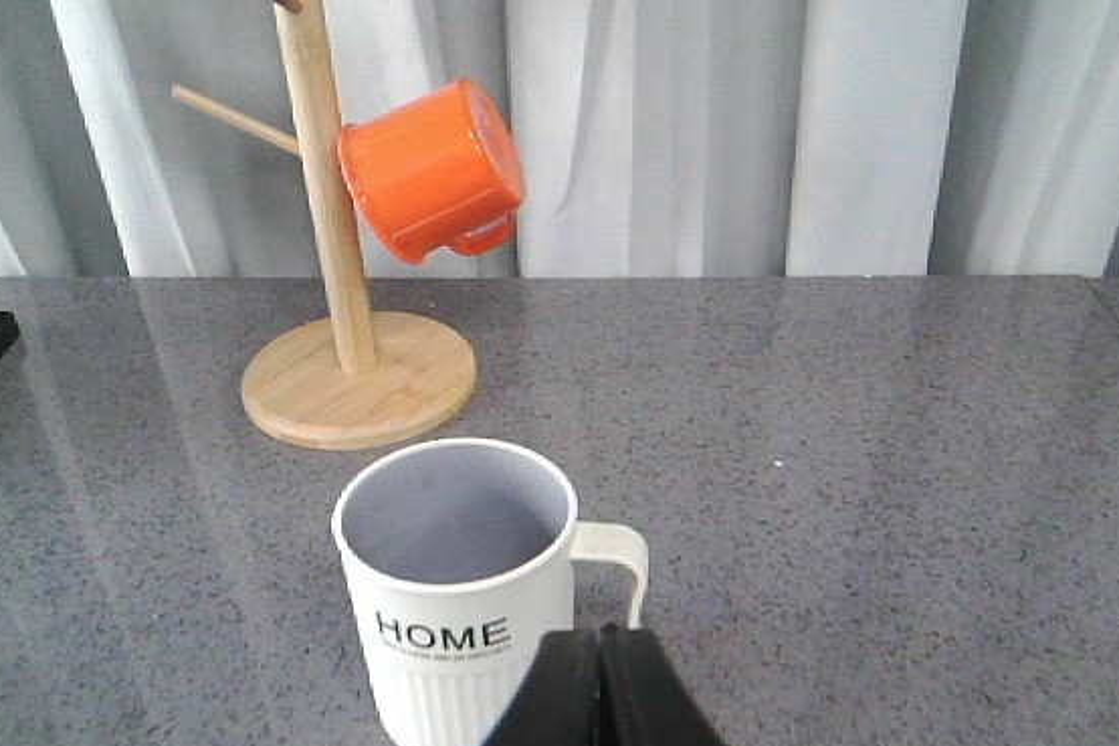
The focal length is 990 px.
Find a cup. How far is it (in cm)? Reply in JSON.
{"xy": [459, 534], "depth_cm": 40.1}
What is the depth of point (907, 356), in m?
0.603
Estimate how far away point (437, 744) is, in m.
0.365
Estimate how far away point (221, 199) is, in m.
0.680
